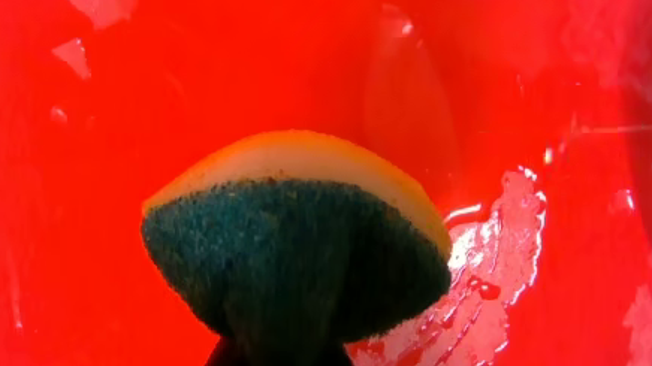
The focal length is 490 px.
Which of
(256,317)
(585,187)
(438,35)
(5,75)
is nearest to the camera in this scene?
(256,317)

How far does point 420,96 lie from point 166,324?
5.09 inches

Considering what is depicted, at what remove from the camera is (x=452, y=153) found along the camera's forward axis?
8.17 inches

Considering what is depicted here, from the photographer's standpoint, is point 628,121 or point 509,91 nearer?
point 509,91

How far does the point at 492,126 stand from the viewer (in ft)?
0.71

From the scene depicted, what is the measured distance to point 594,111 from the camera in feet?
0.80

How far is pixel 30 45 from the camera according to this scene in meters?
0.14

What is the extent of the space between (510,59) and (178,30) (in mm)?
143

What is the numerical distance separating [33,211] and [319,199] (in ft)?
0.36

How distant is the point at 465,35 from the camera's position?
20.6 cm

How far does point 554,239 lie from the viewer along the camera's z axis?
23.7 centimetres

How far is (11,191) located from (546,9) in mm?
227

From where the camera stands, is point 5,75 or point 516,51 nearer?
point 5,75

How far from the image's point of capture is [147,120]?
15.4 cm

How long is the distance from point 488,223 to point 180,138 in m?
0.14

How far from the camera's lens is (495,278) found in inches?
8.79

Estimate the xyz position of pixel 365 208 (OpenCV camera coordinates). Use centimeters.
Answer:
(0.6, 0.4, 8.0)

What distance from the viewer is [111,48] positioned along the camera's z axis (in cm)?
14.7

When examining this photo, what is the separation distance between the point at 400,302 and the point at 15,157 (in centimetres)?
12.2

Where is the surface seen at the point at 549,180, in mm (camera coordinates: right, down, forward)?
(102, -2, 233)

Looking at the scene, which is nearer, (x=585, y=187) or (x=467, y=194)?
(x=467, y=194)

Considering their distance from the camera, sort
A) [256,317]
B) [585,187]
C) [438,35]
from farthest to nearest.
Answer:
[585,187], [438,35], [256,317]

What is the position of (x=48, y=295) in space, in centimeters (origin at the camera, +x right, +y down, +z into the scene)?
(-8.6, 3.5, 14.5)
